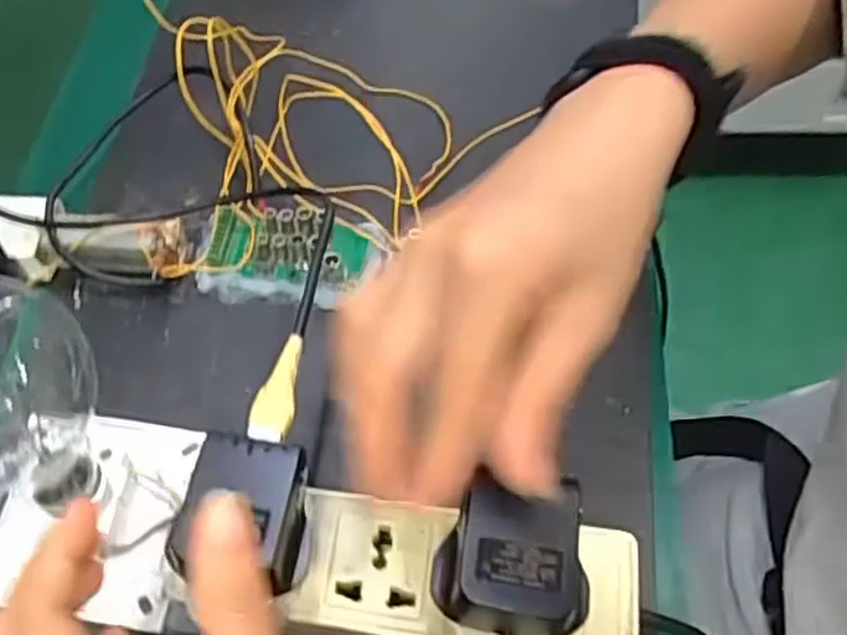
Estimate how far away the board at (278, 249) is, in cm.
41.0
